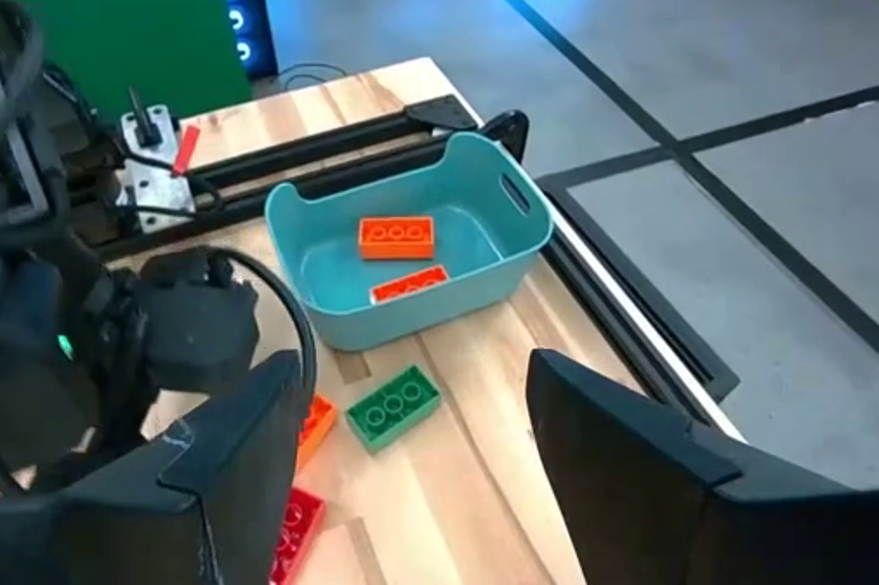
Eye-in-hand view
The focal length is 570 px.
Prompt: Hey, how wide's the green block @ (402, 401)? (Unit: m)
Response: 0.036 m

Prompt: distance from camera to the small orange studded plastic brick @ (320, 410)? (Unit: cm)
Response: 40.8 cm

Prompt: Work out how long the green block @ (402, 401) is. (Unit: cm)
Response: 6.7 cm

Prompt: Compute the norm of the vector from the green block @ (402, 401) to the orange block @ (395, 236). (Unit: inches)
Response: 6.3 in

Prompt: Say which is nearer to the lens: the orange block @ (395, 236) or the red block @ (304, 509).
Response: the red block

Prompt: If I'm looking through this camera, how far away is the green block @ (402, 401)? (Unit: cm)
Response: 40.4 cm

